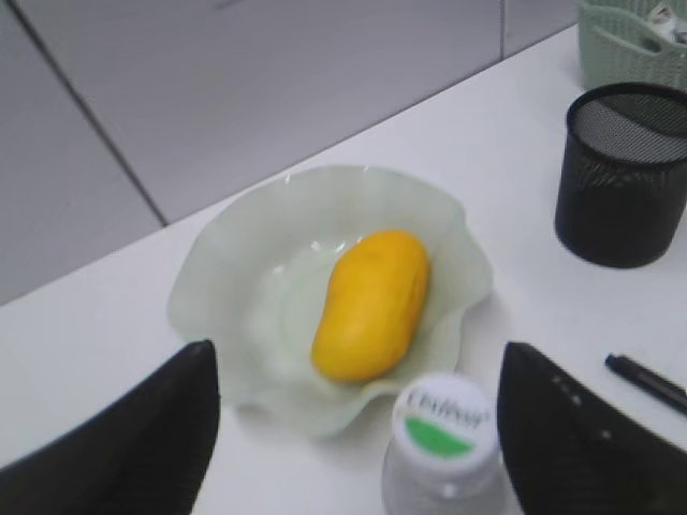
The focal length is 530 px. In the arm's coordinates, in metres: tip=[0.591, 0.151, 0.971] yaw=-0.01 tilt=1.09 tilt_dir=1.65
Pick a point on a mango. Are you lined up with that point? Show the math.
Mango: pixel (370, 305)
Where the gripper would land if it went straight down: (390, 495)
Offset right in the image: about -0.012 m
Offset up in the image: about 0.127 m
Image right, in the arm's axes = (cos(yaw), sin(yaw)) = (cos(-0.01), sin(-0.01)) = (1.000, -0.010)
Image up, in the arm's axes = (-sin(yaw), cos(yaw)) = (0.010, 1.000)
Move = offset right * image right + offset up * image up = -0.012 * (1.000, -0.010) + 0.127 * (0.010, 1.000) = (-0.011, 0.127) m
Target = tip + move = (0.591, 0.151) + (-0.011, 0.127) = (0.580, 0.278) m
Length of the move = sqrt((-0.011)^2 + 0.127^2) = 0.127 m
Lined up (within 0.02 m)? 0.127 >= 0.02, so no
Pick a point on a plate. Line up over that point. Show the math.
Plate: pixel (215, 278)
Where the gripper would land if it went straight down: (390, 495)
Offset right in the image: about -0.126 m
Offset up in the image: about 0.175 m
Image right, in the arm's axes = (cos(yaw), sin(yaw)) = (cos(-0.01), sin(-0.01)) = (1.000, -0.010)
Image up, in the arm's axes = (-sin(yaw), cos(yaw)) = (0.010, 1.000)
Move = offset right * image right + offset up * image up = -0.126 * (1.000, -0.010) + 0.175 * (0.010, 1.000) = (-0.124, 0.176) m
Target = tip + move = (0.591, 0.151) + (-0.124, 0.176) = (0.467, 0.327) m
Length of the move = sqrt((-0.124)^2 + 0.176^2) = 0.215 m
Lined up already (within 0.02 m)? 0.215 >= 0.02, so no
